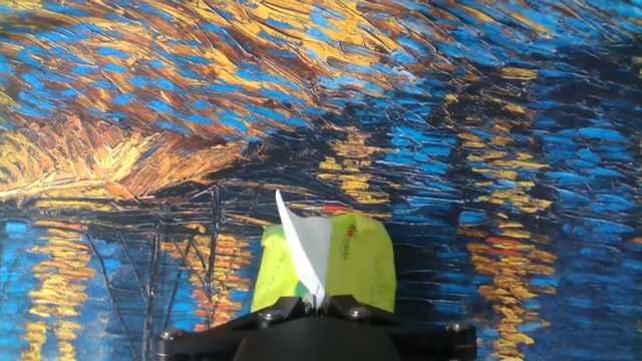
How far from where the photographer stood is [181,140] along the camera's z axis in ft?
1.322

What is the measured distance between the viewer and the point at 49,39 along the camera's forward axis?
42.0 centimetres

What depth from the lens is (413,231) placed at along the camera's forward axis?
1.254ft

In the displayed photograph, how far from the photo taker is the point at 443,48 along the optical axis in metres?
0.404

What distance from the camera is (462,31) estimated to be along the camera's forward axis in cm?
40.6

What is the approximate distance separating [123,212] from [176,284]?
0.078 m

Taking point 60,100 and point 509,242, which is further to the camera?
point 60,100

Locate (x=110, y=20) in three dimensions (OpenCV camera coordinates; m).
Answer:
(-0.196, -0.144, 0.419)

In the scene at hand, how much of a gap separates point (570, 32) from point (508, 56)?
0.060 m

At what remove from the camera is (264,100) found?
1.329 feet

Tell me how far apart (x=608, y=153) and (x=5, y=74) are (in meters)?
0.540

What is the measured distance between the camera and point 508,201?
383 millimetres

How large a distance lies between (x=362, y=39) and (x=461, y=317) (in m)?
0.253

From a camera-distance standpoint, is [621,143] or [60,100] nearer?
[621,143]

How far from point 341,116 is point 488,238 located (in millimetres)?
161

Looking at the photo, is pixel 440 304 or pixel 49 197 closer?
pixel 440 304

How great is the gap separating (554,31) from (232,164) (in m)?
0.308

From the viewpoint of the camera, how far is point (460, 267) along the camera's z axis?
0.377m

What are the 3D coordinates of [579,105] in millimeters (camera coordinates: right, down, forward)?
(220, -61, 392)

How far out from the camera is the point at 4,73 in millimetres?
418

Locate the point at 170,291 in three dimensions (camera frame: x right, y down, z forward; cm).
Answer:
(-13.1, 9.7, 38.5)
